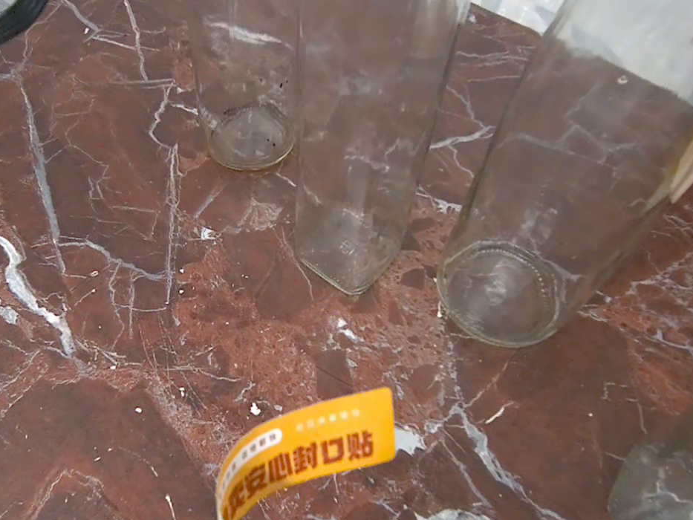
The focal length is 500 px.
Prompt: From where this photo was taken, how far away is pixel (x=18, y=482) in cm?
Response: About 22.3 centimetres.

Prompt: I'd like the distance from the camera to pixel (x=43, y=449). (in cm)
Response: About 23.4 centimetres.

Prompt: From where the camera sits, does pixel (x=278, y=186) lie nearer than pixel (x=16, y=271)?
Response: Nope.

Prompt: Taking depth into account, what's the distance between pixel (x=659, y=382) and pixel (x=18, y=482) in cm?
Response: About 34.8 centimetres.

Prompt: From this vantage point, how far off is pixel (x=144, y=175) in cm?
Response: About 35.7 centimetres.

